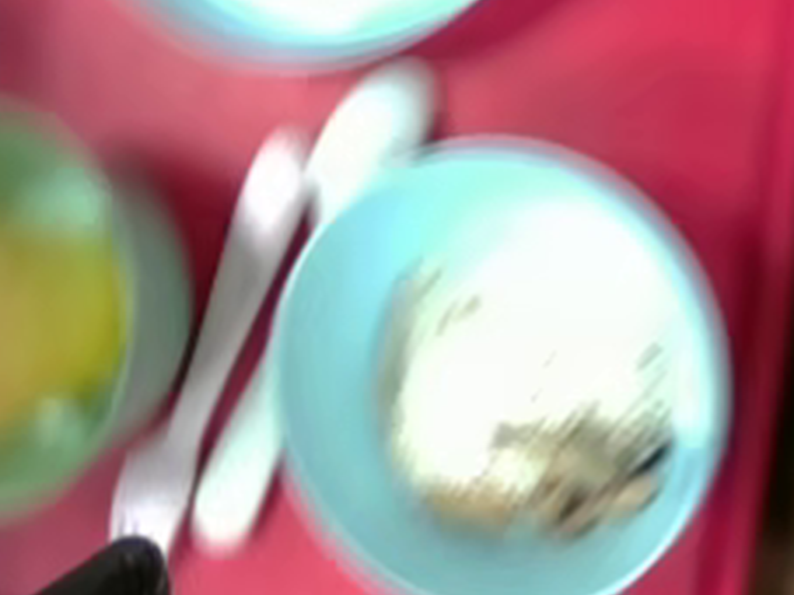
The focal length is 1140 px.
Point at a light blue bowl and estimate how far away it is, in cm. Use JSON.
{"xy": [484, 187], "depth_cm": 29.0}
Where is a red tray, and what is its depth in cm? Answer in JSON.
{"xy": [641, 54], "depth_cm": 31.8}
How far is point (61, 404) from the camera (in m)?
0.338
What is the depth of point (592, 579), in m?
0.291
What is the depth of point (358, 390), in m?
0.311
